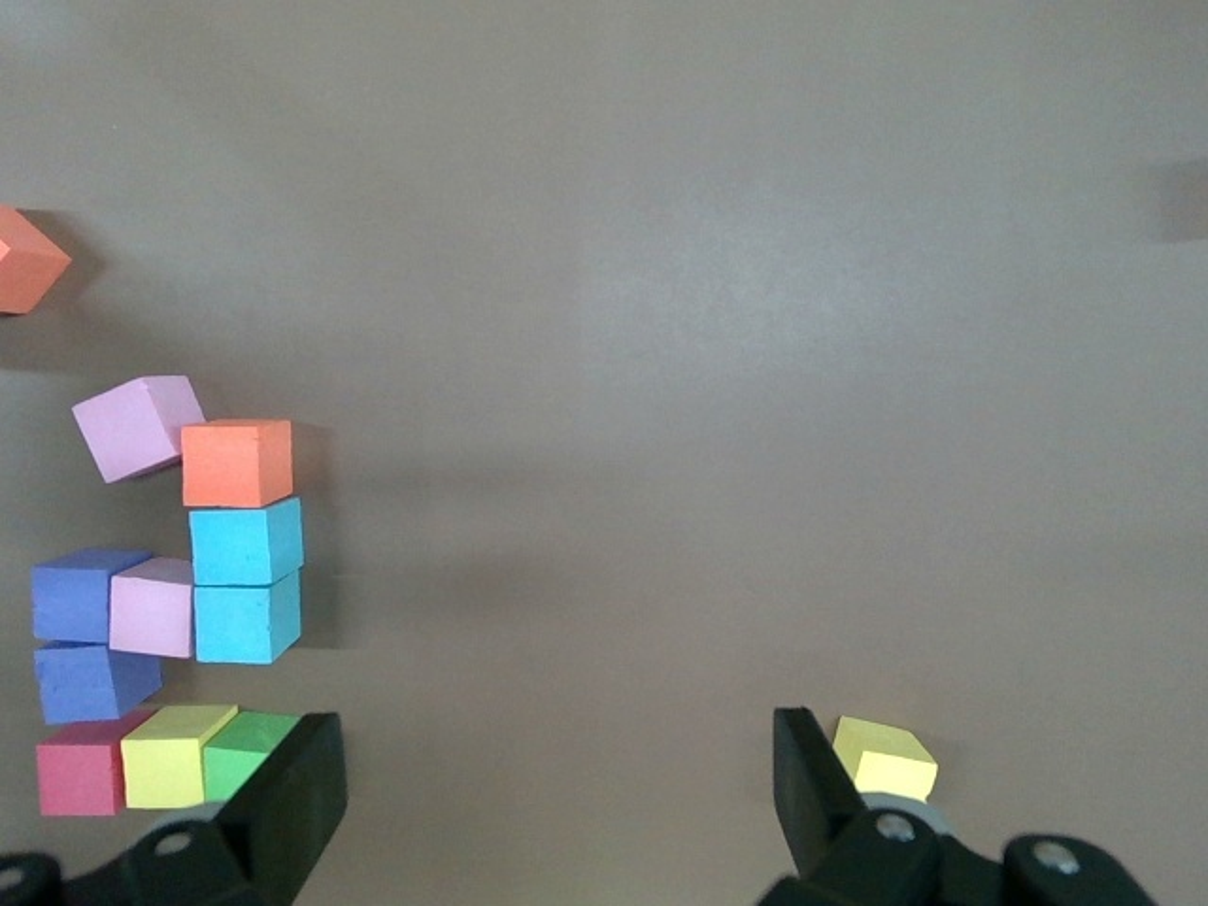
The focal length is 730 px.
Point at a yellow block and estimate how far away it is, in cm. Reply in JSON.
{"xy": [882, 755], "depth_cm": 57.5}
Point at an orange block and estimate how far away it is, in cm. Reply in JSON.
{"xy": [236, 461], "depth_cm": 55.0}
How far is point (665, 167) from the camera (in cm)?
57.7
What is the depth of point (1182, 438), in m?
0.597
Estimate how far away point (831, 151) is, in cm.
57.4
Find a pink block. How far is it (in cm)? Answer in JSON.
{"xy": [133, 423], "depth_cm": 54.1}
